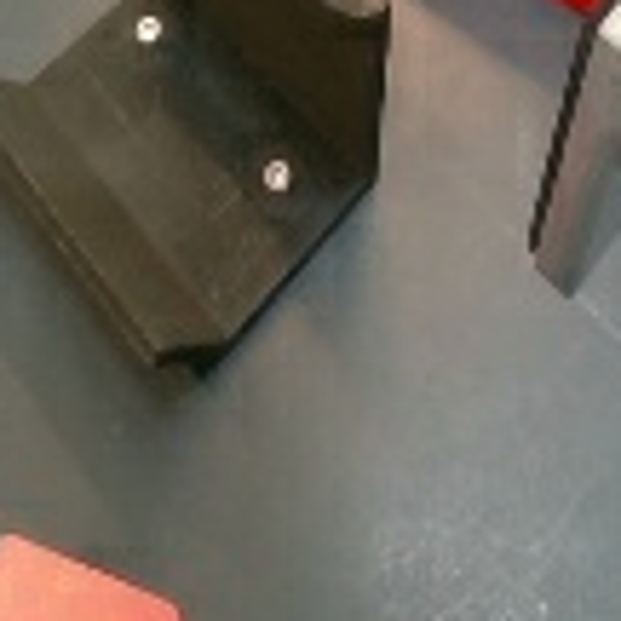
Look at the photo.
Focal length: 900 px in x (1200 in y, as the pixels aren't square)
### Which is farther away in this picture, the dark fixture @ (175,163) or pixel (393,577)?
dark fixture @ (175,163)

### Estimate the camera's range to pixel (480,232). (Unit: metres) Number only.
0.334

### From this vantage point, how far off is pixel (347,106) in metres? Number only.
0.318

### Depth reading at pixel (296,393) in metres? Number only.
0.312

